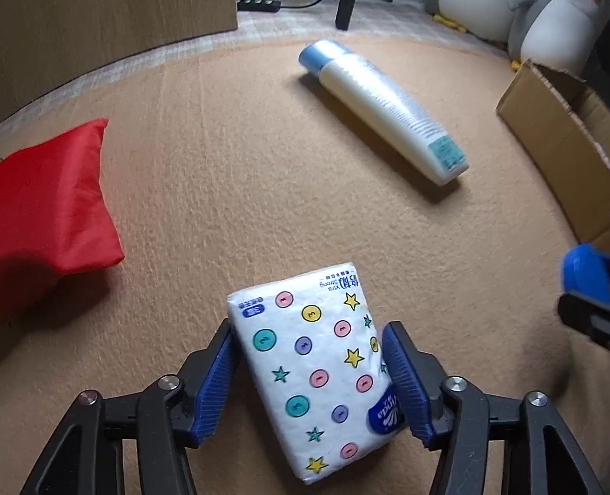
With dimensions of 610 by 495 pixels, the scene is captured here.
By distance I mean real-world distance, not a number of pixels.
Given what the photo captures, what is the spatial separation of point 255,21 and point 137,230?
269 millimetres

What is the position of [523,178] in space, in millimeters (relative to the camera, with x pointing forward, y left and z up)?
(181, -172, 54)

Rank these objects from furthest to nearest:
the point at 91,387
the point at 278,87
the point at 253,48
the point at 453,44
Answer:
the point at 453,44
the point at 253,48
the point at 278,87
the point at 91,387

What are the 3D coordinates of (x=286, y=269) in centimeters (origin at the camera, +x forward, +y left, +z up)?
(14.0, 0.9, -1.0)

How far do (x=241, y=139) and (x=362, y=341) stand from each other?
0.14m

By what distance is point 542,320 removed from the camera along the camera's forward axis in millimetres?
136

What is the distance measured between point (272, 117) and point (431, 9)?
37.3 cm

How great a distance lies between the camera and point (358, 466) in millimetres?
104

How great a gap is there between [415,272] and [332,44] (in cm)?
17.5

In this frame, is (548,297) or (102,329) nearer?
(102,329)

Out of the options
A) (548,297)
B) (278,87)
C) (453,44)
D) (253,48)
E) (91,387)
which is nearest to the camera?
(91,387)

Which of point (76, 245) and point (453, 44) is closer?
point (76, 245)

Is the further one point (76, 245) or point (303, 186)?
point (303, 186)

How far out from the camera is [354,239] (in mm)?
149

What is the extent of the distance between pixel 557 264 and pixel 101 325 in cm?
28.5

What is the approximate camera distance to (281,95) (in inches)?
7.57

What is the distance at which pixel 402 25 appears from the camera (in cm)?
28.2

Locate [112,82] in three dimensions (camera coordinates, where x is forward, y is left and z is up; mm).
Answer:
(201, 181, 154)

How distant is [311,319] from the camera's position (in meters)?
0.10

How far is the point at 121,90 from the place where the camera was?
0.635 ft

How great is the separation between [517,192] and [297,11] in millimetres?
312

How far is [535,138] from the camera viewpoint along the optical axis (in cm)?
17.8

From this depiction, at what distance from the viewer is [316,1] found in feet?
0.91
